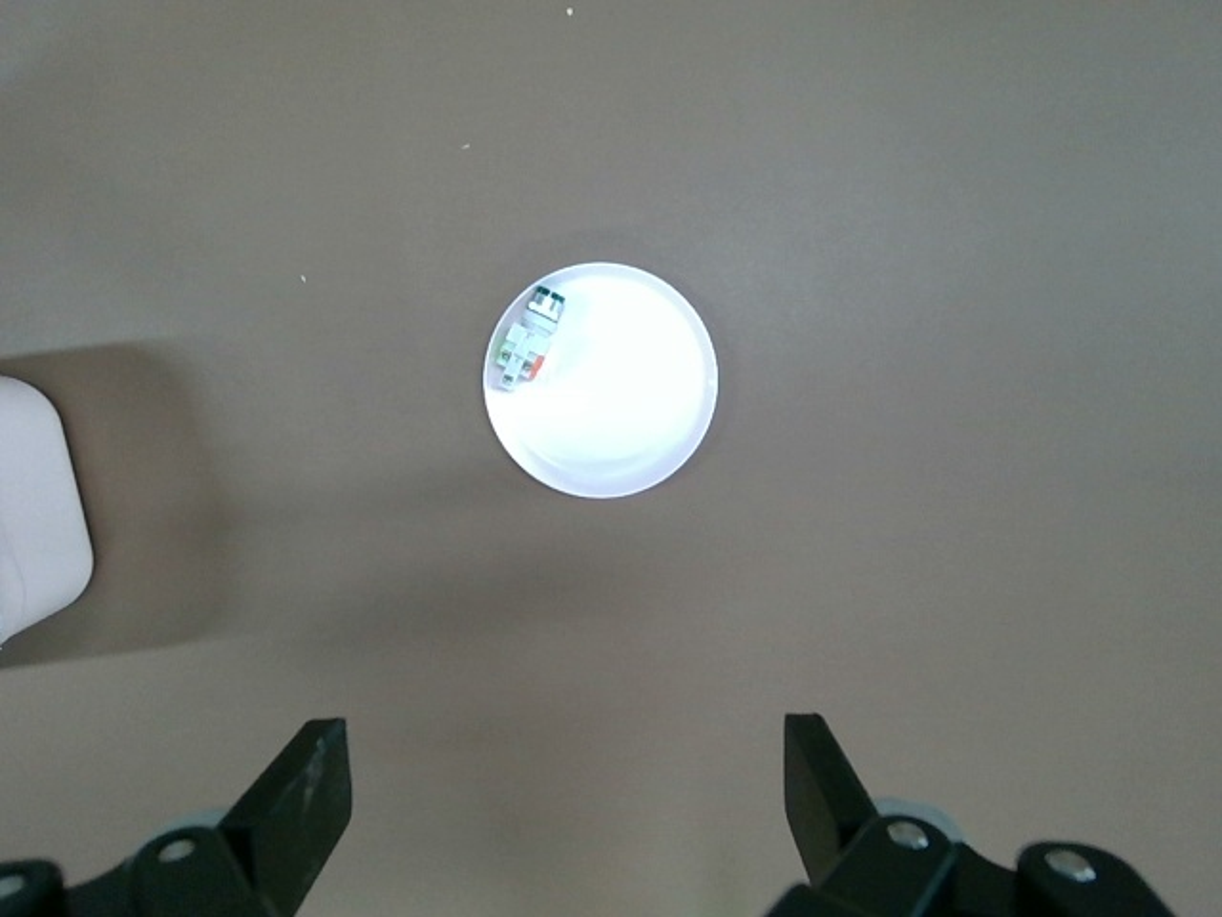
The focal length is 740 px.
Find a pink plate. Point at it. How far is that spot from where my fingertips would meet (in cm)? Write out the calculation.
Where the fingertips would meet: at (566, 730), depth ≈ 16.4 cm
Pink plate: at (631, 411), depth ≈ 59.9 cm
Ahead = object depth - fingertip depth = 59.9 - 16.4 = 43.5 cm
Right of the fingertips ≈ 2.3 cm
Down from the fingertips ≈ -10.0 cm
Total distance = √(ahead² + right² + down²) = √(43.5² + 2.3² + (-10.0)²) = 44.7 cm
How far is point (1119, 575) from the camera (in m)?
0.61
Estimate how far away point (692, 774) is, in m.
0.64
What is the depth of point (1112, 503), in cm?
60.5
